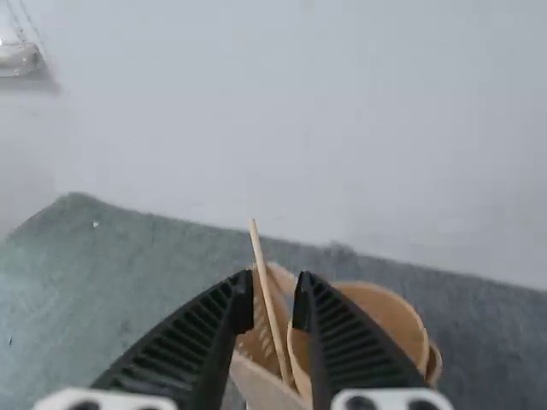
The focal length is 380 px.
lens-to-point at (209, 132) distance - 497 mm
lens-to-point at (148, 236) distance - 575 mm
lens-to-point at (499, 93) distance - 342 mm
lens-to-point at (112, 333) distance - 454 mm
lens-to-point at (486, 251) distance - 454 mm
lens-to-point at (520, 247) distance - 432 mm
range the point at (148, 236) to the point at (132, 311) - 131 mm
